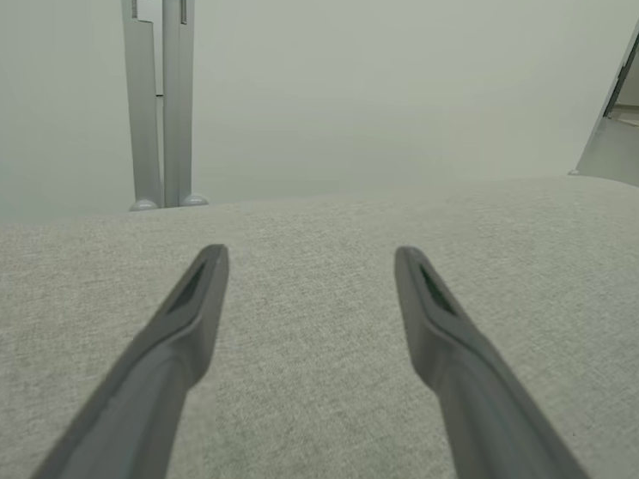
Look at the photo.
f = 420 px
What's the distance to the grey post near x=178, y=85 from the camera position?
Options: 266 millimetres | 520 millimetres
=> 520 millimetres
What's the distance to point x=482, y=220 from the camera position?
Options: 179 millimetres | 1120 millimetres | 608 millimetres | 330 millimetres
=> 330 millimetres
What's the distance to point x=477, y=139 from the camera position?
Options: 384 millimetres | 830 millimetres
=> 830 millimetres
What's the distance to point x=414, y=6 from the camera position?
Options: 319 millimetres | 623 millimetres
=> 623 millimetres
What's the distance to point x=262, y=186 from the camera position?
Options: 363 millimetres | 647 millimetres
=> 647 millimetres
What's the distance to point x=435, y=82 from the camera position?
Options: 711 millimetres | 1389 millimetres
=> 711 millimetres
